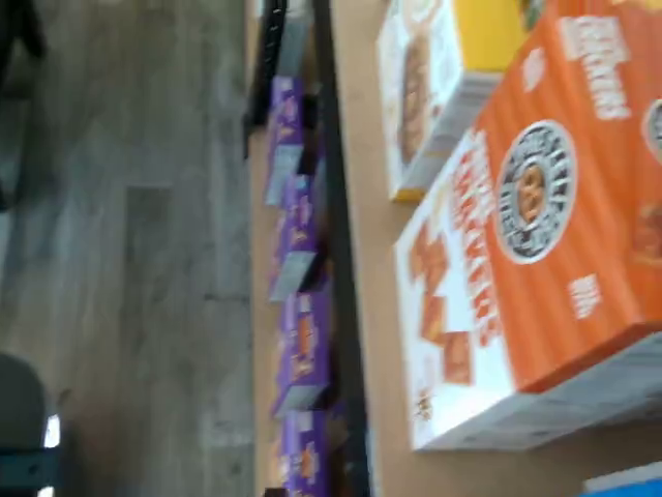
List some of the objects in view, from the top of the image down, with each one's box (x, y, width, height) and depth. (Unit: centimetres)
- yellow cracker box: [378, 0, 146, 201]; 37.0 cm
- orange cracker box: [395, 8, 267, 442]; 25.2 cm
- purple box: [265, 77, 39, 129]; 101.5 cm
- purple box: [269, 175, 49, 126]; 93.6 cm
- purple box: [272, 285, 58, 132]; 84.7 cm
- gray chair: [0, 354, 59, 143]; 64.9 cm
- purple box: [281, 411, 47, 86]; 80.3 cm

